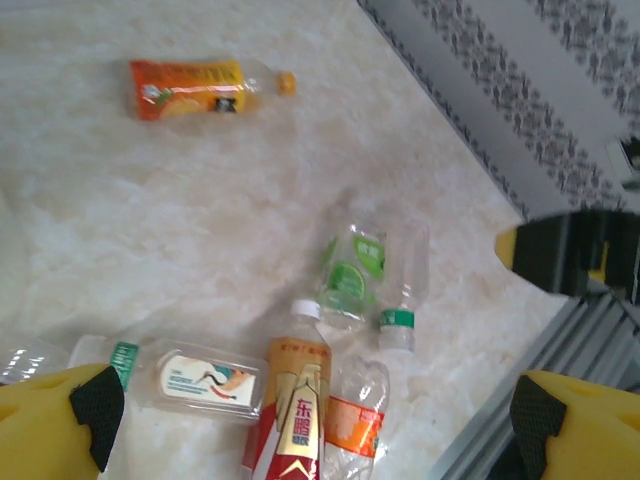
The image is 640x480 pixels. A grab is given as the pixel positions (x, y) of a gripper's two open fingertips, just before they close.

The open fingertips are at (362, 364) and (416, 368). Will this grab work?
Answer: No

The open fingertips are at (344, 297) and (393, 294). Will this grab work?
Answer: No

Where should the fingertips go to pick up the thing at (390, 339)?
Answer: [[388, 300], [390, 370]]

